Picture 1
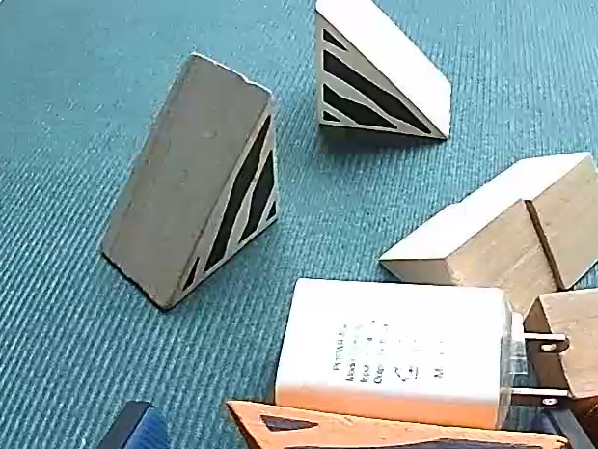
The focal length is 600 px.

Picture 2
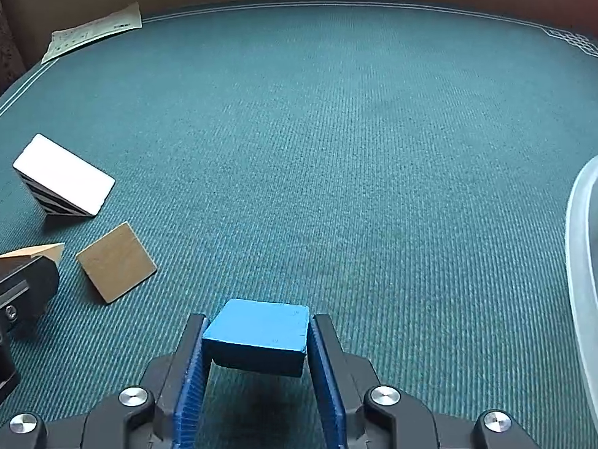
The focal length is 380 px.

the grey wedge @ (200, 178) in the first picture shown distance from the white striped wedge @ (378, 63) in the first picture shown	0.065 meters
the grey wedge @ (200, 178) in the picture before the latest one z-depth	0.135 meters
